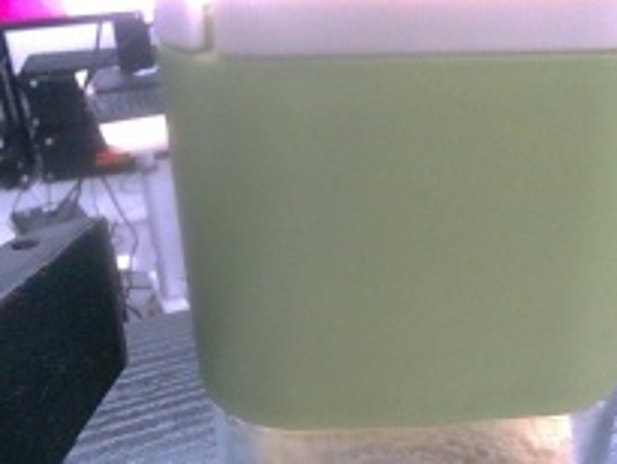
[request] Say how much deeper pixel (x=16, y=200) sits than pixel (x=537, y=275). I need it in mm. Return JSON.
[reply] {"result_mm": 2411}
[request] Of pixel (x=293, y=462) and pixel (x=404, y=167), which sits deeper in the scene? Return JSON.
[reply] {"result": "pixel (x=293, y=462)"}
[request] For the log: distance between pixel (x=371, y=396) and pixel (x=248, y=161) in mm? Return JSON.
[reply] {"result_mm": 32}
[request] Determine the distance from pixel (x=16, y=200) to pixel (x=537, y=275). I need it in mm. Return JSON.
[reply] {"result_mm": 2643}
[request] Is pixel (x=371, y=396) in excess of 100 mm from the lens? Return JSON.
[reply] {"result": false}
